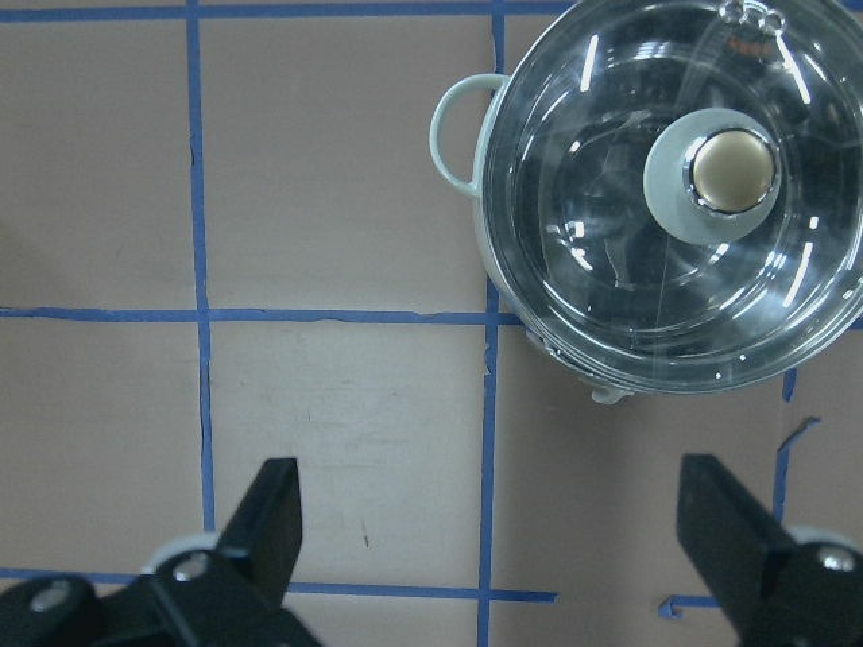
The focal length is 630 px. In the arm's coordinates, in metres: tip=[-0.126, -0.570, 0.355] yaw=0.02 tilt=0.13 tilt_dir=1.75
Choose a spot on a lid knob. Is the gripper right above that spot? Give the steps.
Lid knob: pixel (732, 167)
Where the gripper would land: (476, 334)
Gap right in the picture: about 0.120 m
Gap up in the picture: about 0.099 m
Picture right, in the arm's axes = (cos(yaw), sin(yaw)) = (cos(0.02), sin(0.02)) = (1.000, 0.020)
Picture up, in the arm's axes = (-sin(yaw), cos(yaw)) = (-0.020, 1.000)
Move = gap right * picture right + gap up * picture up = 0.120 * (1.000, 0.020) + 0.099 * (-0.020, 1.000) = (0.118, 0.101) m
Target = tip + move = (-0.126, -0.570) + (0.118, 0.101) = (-0.008, -0.469) m
Length of the move = sqrt(0.118^2 + 0.101^2) = 0.155 m
Lined up (within 0.02 m)? 0.155 >= 0.02, so no
